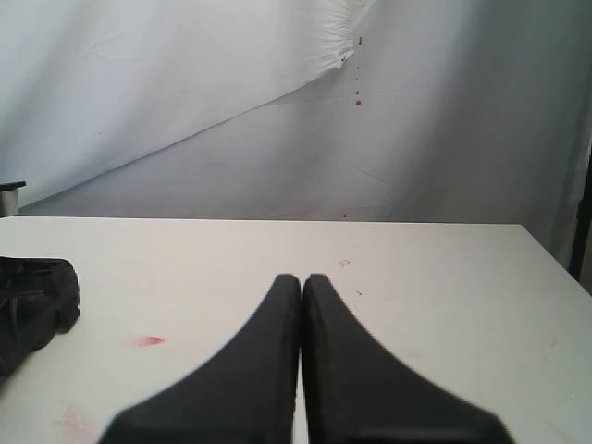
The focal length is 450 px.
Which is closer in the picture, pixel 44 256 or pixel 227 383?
pixel 227 383

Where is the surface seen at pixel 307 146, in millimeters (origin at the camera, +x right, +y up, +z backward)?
(26, 120, -957)

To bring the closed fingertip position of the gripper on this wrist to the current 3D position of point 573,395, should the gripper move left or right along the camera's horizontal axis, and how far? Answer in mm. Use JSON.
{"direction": "right", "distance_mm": 238}

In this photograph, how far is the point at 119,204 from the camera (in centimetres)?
101.1

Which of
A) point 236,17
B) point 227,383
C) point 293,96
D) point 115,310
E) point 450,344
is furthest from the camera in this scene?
point 293,96

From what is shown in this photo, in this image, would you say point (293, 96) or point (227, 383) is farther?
point (293, 96)

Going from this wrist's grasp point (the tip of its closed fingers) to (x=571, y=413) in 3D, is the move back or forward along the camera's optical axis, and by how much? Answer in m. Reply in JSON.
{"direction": "forward", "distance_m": 0.257}

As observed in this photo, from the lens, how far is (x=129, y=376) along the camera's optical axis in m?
0.412

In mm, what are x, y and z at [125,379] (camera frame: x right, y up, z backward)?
(-150, -156, -408)

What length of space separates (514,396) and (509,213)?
0.677m

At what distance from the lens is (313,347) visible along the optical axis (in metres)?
0.087

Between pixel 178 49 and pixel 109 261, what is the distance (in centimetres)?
47.2

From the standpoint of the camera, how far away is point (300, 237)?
66.6 centimetres

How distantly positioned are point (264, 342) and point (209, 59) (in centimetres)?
88.4

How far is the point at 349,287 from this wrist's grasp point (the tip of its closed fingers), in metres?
0.436

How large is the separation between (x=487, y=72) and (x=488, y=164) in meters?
0.186

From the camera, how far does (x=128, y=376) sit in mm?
413

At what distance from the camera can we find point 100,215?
102.1 cm

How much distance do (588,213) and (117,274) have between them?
87.1 cm

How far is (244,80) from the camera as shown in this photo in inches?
35.71

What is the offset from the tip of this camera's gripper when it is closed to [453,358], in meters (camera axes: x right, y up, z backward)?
(0.149, -0.113, -0.315)

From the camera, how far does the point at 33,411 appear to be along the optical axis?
0.374 m

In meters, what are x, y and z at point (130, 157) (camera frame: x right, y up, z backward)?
(-0.346, 0.097, -0.965)

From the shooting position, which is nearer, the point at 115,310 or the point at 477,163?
the point at 115,310

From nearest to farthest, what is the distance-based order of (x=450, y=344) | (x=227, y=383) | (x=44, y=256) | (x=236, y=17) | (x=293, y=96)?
1. (x=227, y=383)
2. (x=450, y=344)
3. (x=44, y=256)
4. (x=236, y=17)
5. (x=293, y=96)

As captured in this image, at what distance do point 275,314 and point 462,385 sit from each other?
0.373m

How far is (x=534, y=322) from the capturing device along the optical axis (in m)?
0.487
